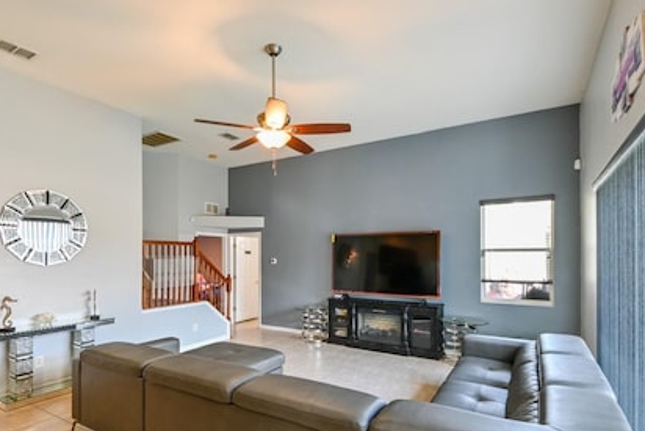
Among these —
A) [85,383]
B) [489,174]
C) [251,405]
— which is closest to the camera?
[251,405]

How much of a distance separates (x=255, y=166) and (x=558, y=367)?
6605 millimetres

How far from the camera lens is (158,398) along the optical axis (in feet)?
7.33

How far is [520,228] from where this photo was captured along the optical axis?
5414 millimetres

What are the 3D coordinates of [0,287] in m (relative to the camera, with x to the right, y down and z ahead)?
(-3.44, 0.78, 3.62)

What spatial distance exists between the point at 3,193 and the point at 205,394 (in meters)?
3.49

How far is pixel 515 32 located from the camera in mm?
3488

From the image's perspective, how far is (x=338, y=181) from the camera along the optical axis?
6894 mm

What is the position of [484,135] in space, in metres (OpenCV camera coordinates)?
(2.40, -1.16, 5.71)

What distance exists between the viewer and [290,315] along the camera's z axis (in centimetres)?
713

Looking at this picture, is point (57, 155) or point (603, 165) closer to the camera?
point (603, 165)

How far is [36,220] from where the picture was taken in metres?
3.98

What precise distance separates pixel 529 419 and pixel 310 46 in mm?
3400

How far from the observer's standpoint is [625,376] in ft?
8.38

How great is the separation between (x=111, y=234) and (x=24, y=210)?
3.30 feet

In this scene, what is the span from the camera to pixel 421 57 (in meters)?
3.85

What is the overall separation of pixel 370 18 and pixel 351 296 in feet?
14.7

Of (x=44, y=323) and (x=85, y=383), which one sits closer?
(x=85, y=383)

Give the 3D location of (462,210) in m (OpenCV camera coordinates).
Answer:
(2.14, -0.03, 5.77)

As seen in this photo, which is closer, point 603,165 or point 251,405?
point 251,405

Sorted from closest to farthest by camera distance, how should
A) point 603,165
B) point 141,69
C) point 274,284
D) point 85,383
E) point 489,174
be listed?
point 85,383, point 603,165, point 141,69, point 489,174, point 274,284

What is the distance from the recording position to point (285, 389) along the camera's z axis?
1.82 metres

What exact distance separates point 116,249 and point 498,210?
18.0ft
